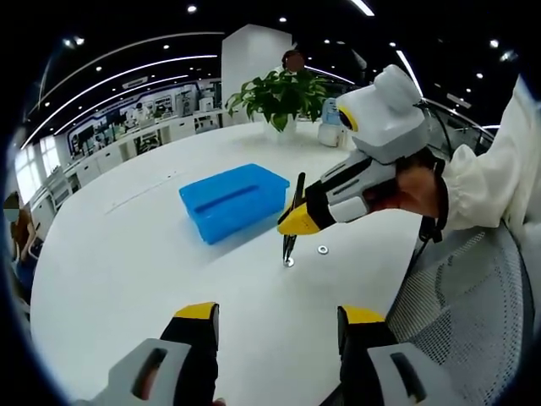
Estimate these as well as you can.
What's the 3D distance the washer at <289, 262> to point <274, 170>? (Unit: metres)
~0.293 metres

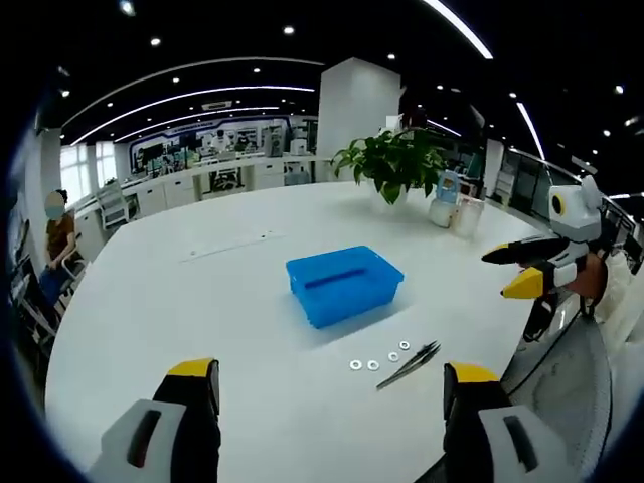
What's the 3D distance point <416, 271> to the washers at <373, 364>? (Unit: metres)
~0.259 metres

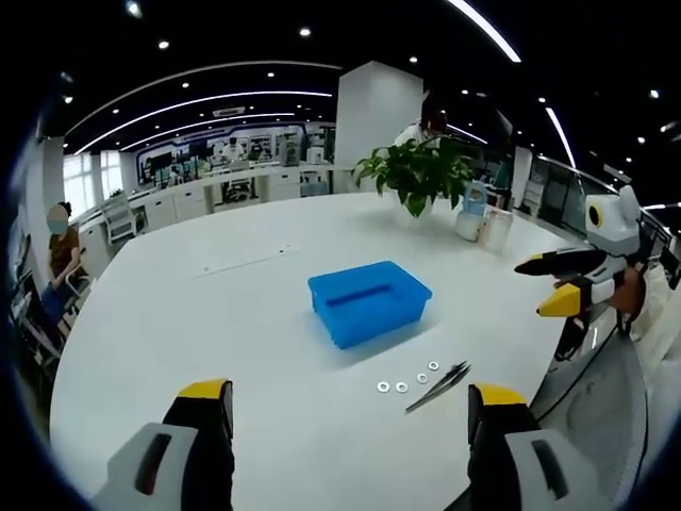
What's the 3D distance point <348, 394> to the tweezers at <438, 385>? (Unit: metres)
~0.119 metres

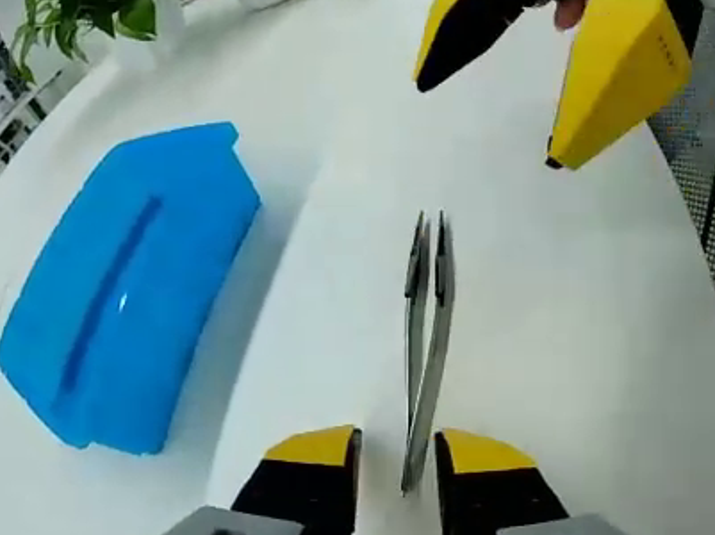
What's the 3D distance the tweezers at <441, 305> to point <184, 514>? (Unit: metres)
~0.147 metres

